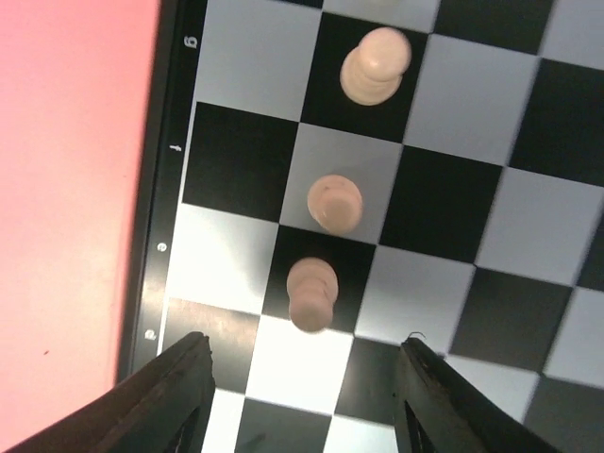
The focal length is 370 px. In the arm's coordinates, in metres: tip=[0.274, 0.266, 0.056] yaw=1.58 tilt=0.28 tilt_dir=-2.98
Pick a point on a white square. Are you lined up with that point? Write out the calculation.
White square: pixel (298, 367)
Going straight down, the gripper lands at: (310, 314)
Gap right in the image ≈ -0.004 m
Gap up in the image ≈ -0.020 m
Image right, in the arm's axes = (cos(yaw), sin(yaw)) = (cos(1.58), sin(1.58)) = (-0.009, 1.000)
Image up, in the arm's axes = (-sin(yaw), cos(yaw)) = (-1.000, -0.009)
Move = gap right × image right + gap up × image up = -0.004 × (-0.009, 1.000) + (-0.020) × (-1.000, -0.009) = (0.020, -0.004) m
Target = tip + move = (0.274, 0.266) + (0.020, -0.004) = (0.294, 0.262) m
Distance to move = √(0.020² + (-0.004)²) = 0.02040 m
Lined up (within 0.02 m)? 0.02040 ≥ 0.02, so no
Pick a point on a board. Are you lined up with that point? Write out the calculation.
Board: pixel (475, 249)
Going straight down, the gripper lands at: (310, 314)
Gap right in the image ≈ 0.051 m
Gap up in the image ≈ 0.023 m
Image right, in the arm's axes = (cos(yaw), sin(yaw)) = (cos(1.58), sin(1.58)) = (-0.009, 1.000)
Image up, in the arm's axes = (-sin(yaw), cos(yaw)) = (-1.000, -0.009)
Move = gap right × image right + gap up × image up = 0.051 × (-0.009, 1.000) + 0.023 × (-1.000, -0.009) = (-0.023, 0.051) m
Target = tip + move = (0.274, 0.266) + (-0.023, 0.051) = (0.251, 0.317) m
Distance to move = √((-0.023)² + 0.051²) = 0.056 m
Lined up (within 0.02 m)? 0.056 ≥ 0.02, so no
